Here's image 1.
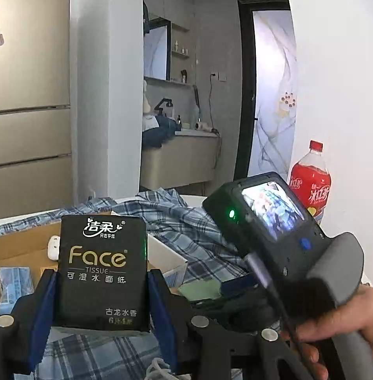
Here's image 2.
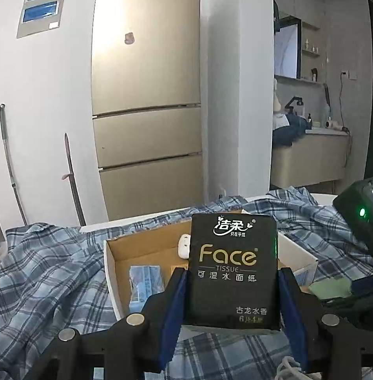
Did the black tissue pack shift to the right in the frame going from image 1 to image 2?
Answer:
yes
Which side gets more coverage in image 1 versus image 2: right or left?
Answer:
right
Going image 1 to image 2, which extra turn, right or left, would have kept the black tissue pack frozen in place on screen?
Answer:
right
